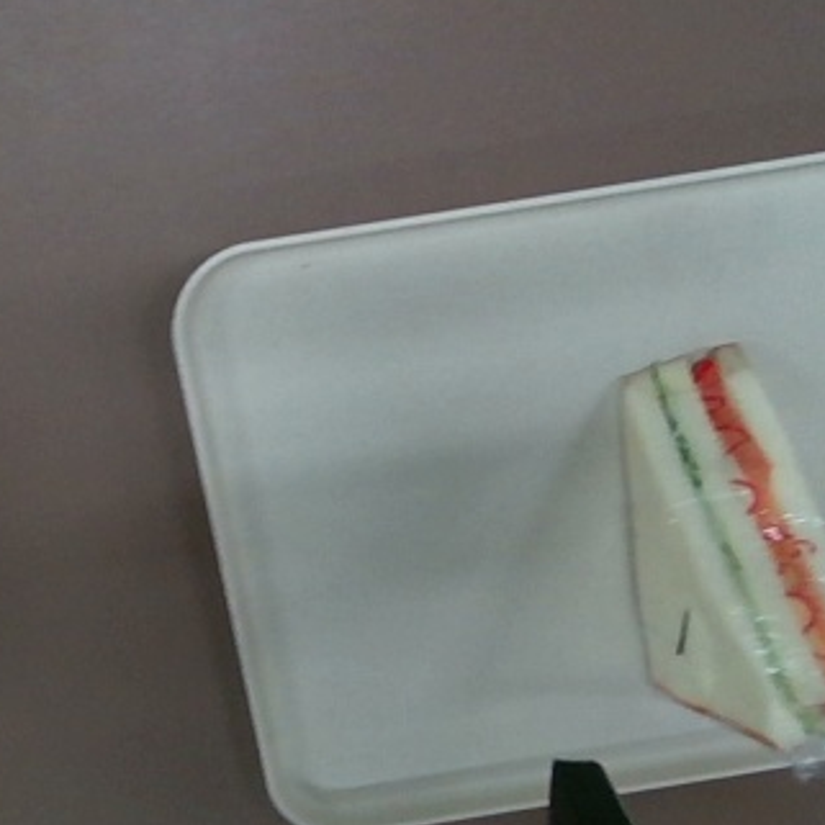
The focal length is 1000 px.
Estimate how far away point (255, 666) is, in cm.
42.5
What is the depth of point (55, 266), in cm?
37.1
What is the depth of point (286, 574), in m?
0.414
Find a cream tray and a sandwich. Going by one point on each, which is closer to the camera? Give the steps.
Cream tray: pixel (384, 469), depth: about 40.2 cm
Sandwich: pixel (749, 551), depth: about 34.5 cm
Comparison: 34.5 < 40.2
Closer to the camera: sandwich
